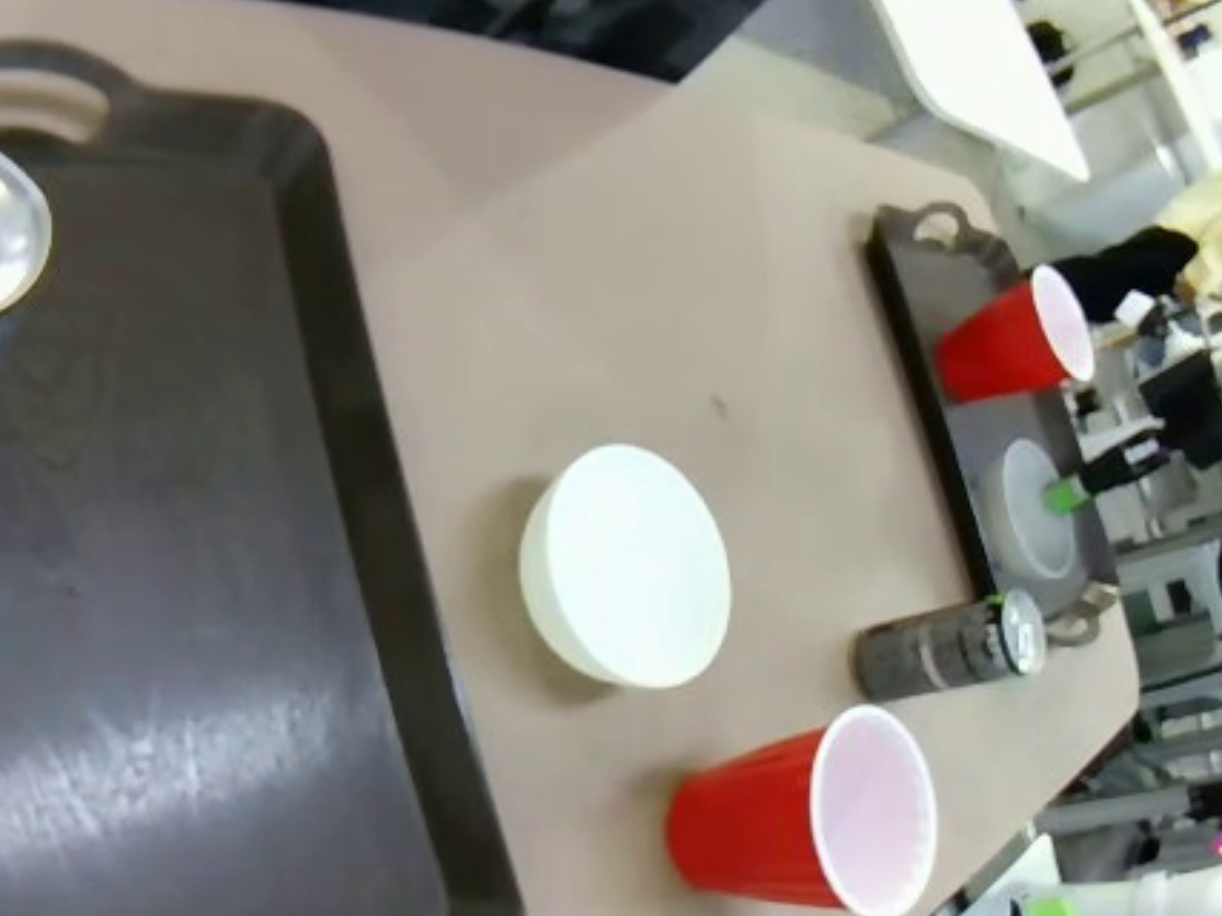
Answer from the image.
If this photo were rotated a quarter turn clockwise, which part would the red cup at (1028,339) end up in, top or bottom?
=> Bottom.
Turning the camera which way, right or left, would fail to move the tray at (124,780) toward the centre of the frame?
=> Right.
